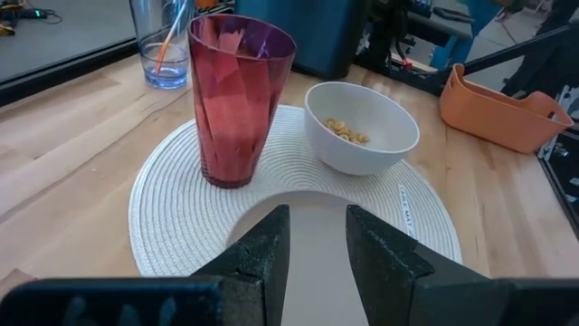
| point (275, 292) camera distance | 7 centimeters |
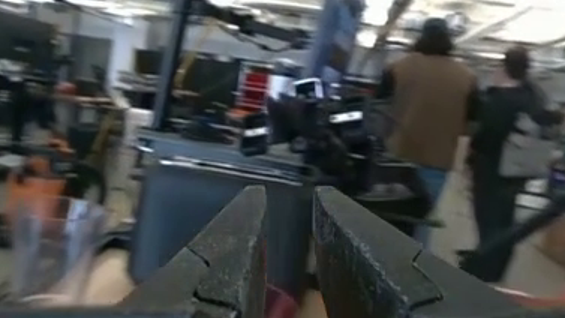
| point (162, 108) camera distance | 133 centimeters |
